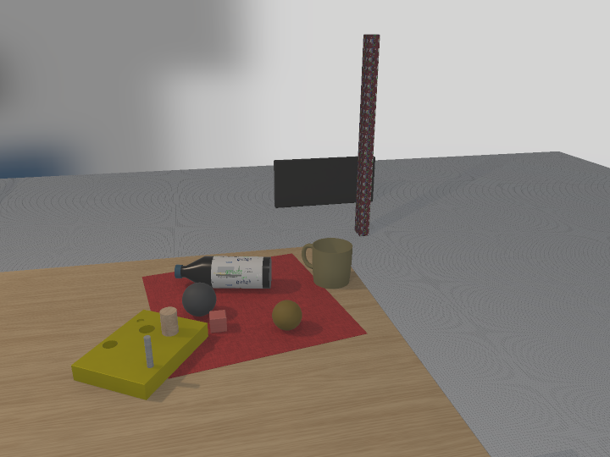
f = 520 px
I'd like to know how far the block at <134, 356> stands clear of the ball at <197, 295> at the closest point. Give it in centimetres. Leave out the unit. 3.2
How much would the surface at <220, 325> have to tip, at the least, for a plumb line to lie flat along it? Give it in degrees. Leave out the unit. 0
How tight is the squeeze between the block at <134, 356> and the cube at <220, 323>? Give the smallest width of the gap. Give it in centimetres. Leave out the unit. 1.0
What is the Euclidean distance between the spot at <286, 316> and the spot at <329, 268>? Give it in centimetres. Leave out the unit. 20.4
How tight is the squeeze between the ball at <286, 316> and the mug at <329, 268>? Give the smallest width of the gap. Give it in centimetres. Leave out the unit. 15.1
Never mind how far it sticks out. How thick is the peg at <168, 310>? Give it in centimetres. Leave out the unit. 2.9
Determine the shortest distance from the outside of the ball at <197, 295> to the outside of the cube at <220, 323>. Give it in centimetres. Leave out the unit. 1.5
